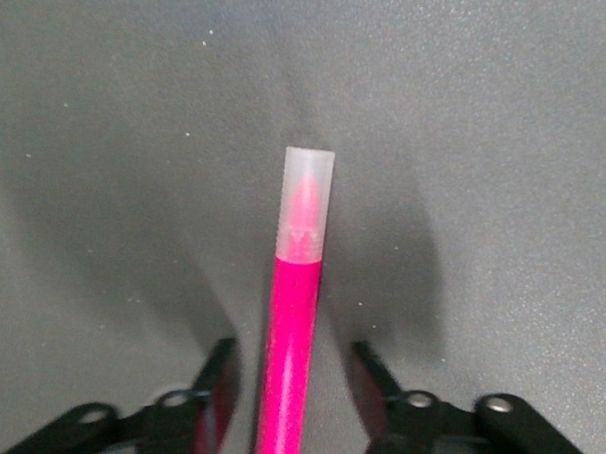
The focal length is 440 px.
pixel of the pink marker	(289, 357)
